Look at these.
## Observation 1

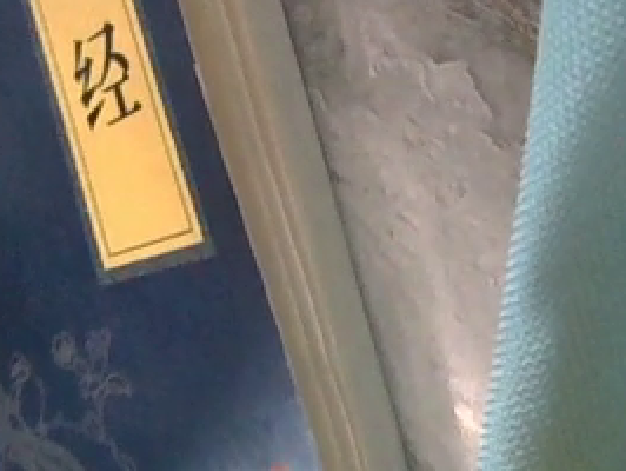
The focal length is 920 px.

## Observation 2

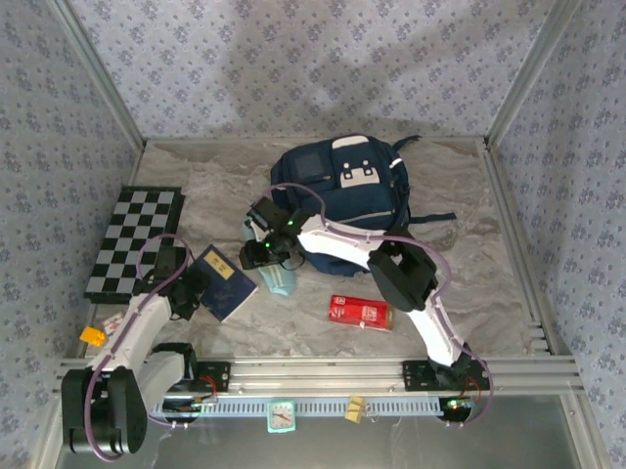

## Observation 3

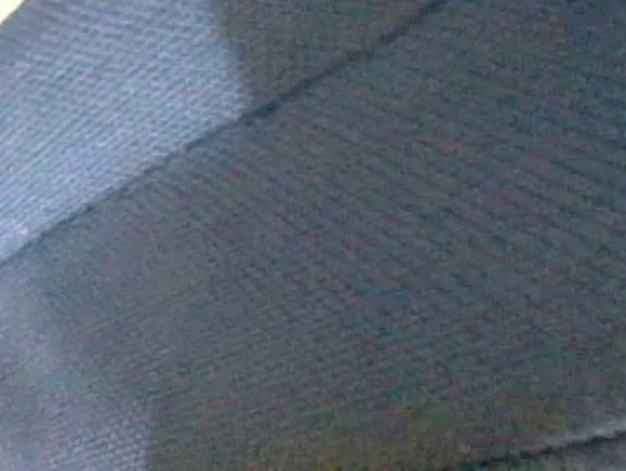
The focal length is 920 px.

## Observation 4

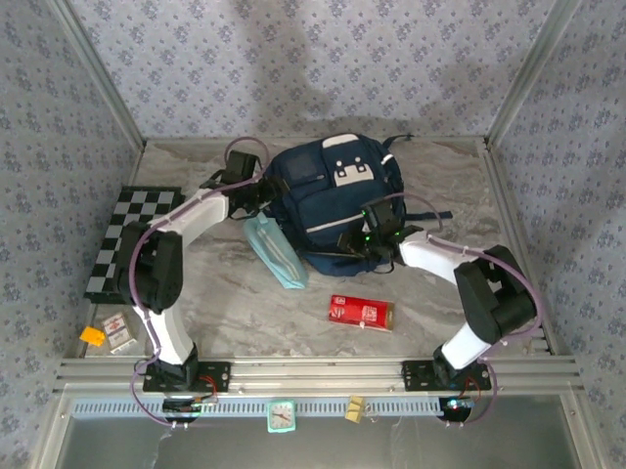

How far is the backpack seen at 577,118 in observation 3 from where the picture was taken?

Approximately 6.0 cm

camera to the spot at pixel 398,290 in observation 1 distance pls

Approximately 15.1 cm

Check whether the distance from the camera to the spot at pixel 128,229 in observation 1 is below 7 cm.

No

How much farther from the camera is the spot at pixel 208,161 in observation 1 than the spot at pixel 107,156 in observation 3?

6.3 cm

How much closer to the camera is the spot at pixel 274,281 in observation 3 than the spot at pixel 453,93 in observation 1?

6.3 cm

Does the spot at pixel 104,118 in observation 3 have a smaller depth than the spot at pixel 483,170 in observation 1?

Yes

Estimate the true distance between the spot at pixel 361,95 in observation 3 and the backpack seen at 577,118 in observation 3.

Approximately 1.7 cm

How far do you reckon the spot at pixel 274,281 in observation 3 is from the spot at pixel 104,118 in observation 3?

Approximately 2.1 cm

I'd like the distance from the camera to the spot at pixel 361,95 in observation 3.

Approximately 7.1 cm

